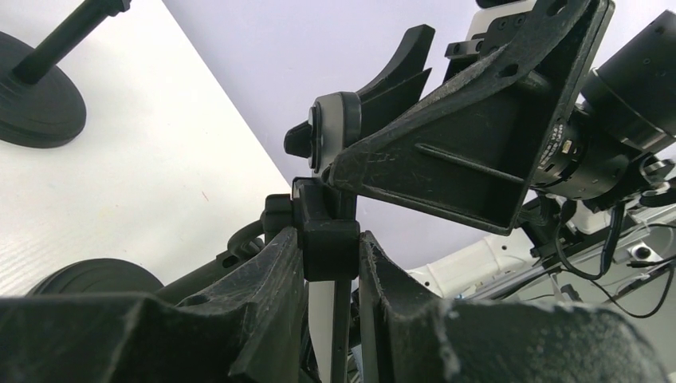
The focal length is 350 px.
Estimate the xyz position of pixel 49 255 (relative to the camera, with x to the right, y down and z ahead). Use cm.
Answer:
(-21.6, 4.4, 25.3)

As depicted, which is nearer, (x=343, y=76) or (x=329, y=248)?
(x=329, y=248)

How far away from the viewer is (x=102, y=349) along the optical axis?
0.031 m

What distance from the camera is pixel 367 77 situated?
732 mm

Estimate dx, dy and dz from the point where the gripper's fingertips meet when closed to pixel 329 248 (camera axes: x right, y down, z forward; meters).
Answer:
(0.000, 0.005, -0.010)

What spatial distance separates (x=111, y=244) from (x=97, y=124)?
14.2 cm

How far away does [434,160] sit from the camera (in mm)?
138

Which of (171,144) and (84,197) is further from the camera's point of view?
(171,144)

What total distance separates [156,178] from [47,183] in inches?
4.79

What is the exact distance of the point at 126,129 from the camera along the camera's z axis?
396mm

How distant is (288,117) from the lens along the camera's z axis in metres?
0.767

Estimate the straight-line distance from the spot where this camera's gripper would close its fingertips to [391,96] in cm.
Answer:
10.7

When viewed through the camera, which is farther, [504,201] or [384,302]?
[504,201]

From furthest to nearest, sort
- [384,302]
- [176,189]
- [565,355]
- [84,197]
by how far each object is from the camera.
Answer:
[176,189]
[84,197]
[384,302]
[565,355]

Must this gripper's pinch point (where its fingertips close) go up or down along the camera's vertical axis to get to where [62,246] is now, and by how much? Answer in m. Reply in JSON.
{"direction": "down", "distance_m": 0.023}

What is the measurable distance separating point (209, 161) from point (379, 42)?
0.428 metres

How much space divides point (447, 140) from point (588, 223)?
379mm

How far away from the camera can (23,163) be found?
271mm

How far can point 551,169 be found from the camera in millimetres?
198

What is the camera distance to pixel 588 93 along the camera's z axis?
197mm

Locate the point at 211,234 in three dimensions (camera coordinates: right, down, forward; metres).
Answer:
(-0.165, 0.049, 0.434)

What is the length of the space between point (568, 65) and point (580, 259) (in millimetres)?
419

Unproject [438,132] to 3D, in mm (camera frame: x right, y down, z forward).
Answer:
(37, -25, 136)

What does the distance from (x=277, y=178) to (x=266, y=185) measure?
63 mm

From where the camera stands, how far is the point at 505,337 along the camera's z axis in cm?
3.1

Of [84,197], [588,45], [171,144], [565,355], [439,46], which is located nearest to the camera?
[565,355]

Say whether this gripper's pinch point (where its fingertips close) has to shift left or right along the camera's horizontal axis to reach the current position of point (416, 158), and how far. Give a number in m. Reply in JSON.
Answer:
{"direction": "right", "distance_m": 0.034}
